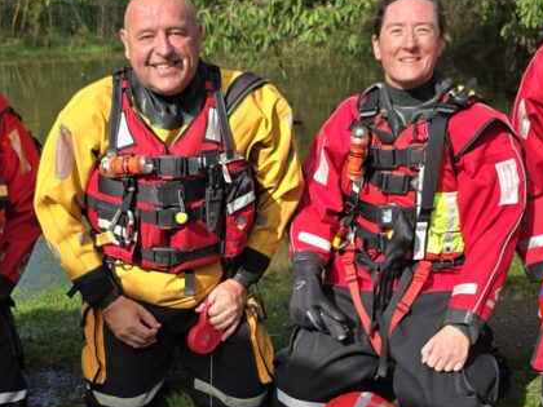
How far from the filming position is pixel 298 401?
4.65 metres

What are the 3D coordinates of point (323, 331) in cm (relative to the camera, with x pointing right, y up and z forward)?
(28, -71, 455)

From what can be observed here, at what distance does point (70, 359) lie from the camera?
5885 millimetres

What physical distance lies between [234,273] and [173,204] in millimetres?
585

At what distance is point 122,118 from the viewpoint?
15.2 ft

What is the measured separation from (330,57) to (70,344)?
796 inches

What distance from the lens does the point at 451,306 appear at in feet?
14.4

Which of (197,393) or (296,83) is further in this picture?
(296,83)

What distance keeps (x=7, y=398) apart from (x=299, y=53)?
16586 millimetres

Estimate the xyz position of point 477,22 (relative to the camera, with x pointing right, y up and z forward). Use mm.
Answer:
(5477, 4786, 23096)

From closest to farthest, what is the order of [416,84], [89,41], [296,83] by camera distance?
[416,84] → [296,83] → [89,41]

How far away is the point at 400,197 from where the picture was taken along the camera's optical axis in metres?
4.54

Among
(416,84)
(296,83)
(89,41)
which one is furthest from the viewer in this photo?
(89,41)

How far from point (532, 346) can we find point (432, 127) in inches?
91.9

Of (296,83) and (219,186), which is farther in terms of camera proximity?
(296,83)

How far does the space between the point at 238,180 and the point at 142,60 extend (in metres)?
0.83

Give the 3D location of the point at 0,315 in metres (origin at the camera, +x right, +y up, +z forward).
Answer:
(-1.60, -0.66, 4.79)

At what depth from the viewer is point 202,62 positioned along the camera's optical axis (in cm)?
477

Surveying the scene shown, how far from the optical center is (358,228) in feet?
15.4

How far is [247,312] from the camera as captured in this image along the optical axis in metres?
4.94

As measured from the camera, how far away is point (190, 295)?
15.7ft

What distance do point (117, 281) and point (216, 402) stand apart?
961 mm

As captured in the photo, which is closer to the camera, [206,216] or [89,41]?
[206,216]
